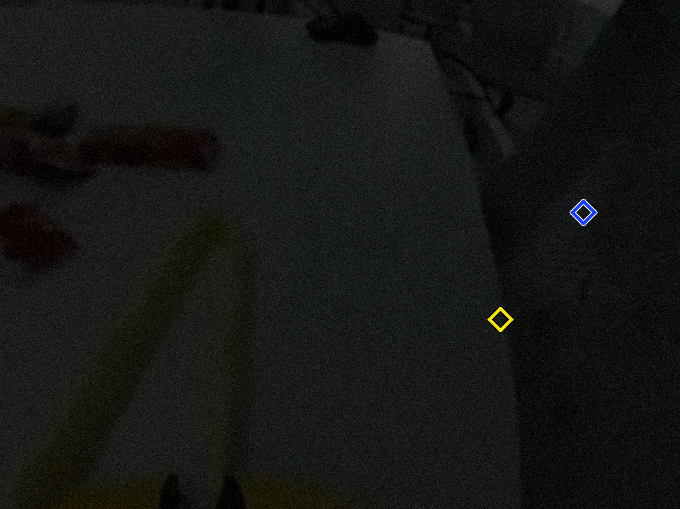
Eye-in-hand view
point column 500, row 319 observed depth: 20.1 cm.
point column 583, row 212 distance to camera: 24.3 cm.
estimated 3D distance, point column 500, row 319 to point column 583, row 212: 9.0 cm.
